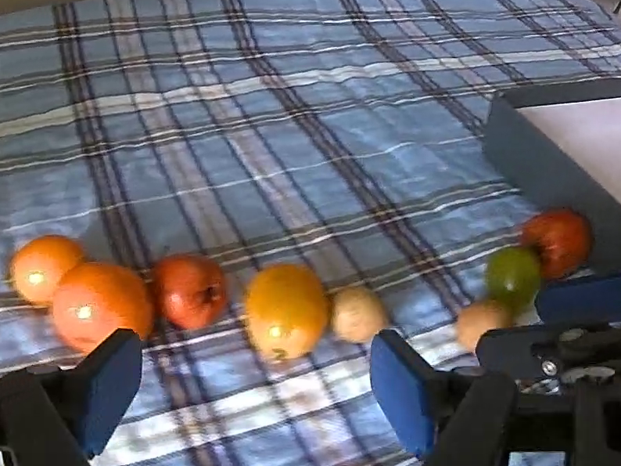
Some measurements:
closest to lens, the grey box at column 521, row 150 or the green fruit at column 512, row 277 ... The green fruit
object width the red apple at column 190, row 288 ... 28 mm
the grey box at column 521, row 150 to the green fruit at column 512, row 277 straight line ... 94 mm
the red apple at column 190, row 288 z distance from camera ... 223 mm
